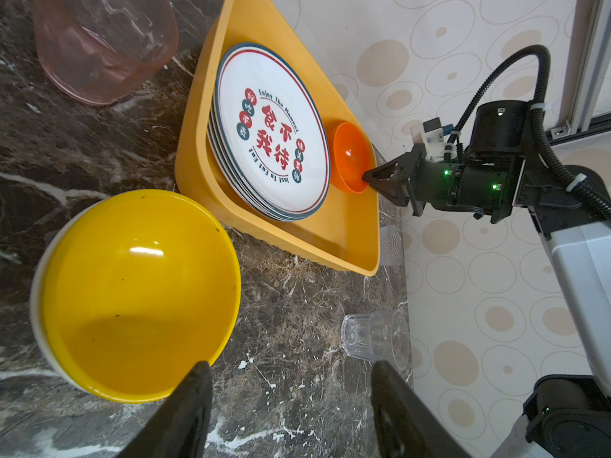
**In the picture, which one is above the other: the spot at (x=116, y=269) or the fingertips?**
the spot at (x=116, y=269)

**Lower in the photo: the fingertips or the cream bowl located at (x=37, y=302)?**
the fingertips

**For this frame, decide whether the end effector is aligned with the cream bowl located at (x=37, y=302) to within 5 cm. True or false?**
false

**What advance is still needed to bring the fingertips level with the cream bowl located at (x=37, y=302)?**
3.1 cm

